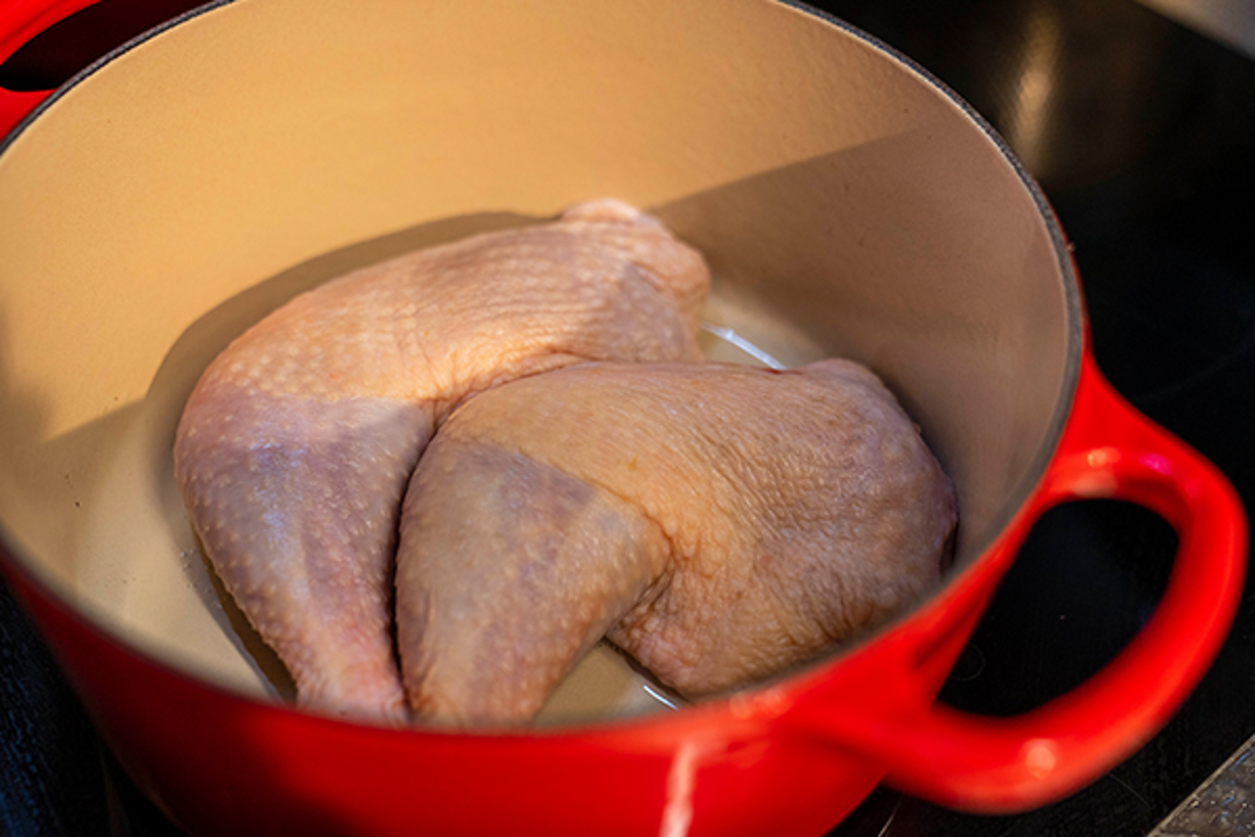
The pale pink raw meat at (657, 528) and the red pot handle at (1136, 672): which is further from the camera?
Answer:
The pale pink raw meat
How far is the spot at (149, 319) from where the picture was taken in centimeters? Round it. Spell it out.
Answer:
Fifty centimetres
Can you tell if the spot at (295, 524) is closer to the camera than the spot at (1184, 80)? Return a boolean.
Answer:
True
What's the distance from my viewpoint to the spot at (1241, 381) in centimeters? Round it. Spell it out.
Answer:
Fifty-two centimetres
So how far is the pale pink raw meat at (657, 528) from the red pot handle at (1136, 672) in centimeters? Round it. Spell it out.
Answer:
Fourteen centimetres
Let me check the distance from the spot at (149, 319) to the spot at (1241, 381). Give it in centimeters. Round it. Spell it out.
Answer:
Thirty-five centimetres
